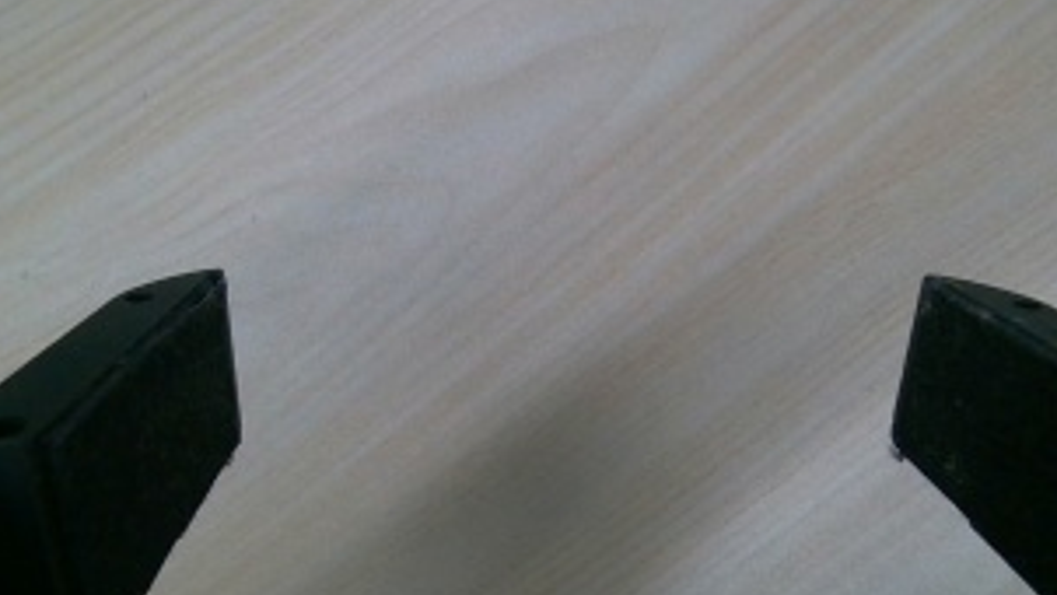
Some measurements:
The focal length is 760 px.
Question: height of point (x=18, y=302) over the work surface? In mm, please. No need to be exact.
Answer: Its height is 0 millimeters.

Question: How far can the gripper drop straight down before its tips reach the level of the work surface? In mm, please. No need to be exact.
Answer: I'd estimate 45 millimeters.

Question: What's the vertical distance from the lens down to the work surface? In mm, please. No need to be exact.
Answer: The camera is at 155 millimeters.

